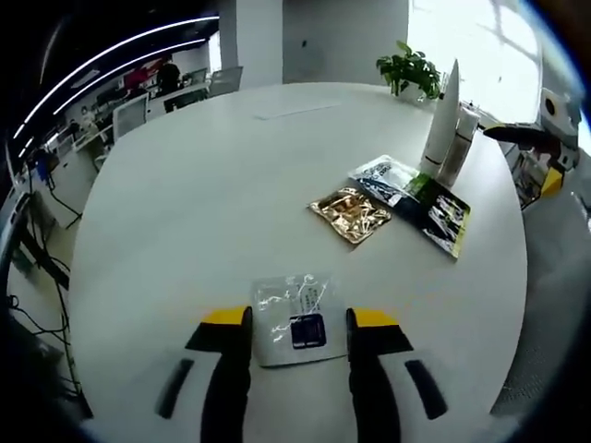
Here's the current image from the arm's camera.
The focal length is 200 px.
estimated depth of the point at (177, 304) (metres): 0.120
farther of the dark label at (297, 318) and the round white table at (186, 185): round white table
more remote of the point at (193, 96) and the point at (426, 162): point at (193, 96)
